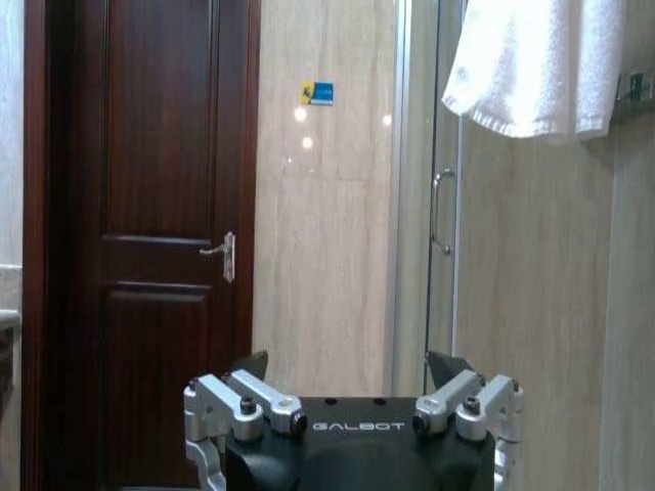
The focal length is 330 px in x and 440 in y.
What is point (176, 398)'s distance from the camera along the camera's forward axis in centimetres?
138.2

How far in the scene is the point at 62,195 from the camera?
4.280ft

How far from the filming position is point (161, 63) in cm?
135.8

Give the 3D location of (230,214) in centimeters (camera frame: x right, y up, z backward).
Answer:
(-40.9, 10.9, -137.5)

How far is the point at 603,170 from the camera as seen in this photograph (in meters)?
1.369

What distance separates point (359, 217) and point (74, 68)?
4.005 feet

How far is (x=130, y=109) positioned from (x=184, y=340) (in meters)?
0.734

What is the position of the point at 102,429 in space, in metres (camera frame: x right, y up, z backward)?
(-0.937, -0.554, -1.372)

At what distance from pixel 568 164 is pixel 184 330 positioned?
1.663 meters

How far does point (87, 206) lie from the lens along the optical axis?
1348mm

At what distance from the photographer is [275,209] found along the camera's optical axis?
4.235 feet

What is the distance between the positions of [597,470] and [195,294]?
168.7 centimetres

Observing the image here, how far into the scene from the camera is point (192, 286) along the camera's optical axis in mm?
1376

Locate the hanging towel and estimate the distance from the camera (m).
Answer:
[538,61], 0.528 m

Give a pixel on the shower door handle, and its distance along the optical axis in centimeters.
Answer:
(436,188), 87.1 centimeters

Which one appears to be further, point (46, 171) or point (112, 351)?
point (112, 351)

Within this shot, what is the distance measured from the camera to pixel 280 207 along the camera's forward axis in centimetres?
129.2
